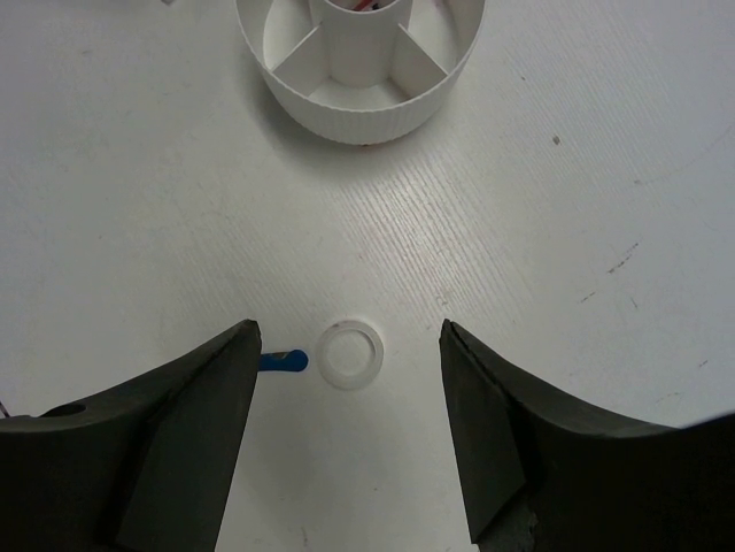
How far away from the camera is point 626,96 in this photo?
1.171ft

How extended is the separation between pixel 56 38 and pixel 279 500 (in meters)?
0.402

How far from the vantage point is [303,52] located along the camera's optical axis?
0.875 ft

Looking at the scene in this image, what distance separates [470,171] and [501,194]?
3.1 cm

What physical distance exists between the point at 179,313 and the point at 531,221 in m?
0.286

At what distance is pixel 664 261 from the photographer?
35.9cm

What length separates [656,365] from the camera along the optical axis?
35.9 cm

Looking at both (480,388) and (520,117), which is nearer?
(480,388)

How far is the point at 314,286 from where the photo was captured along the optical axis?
35.3 cm

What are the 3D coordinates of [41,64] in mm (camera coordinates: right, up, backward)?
(-255, 170, -347)

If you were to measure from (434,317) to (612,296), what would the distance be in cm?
14.5

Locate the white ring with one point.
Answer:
(350, 353)

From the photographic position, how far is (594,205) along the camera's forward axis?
357 mm

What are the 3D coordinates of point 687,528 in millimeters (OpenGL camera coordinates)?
(29, -23, -41)

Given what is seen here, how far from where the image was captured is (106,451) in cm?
6.3

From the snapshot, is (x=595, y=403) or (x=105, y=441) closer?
(x=105, y=441)

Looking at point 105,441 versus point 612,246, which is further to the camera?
point 612,246

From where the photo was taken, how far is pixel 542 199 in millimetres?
356
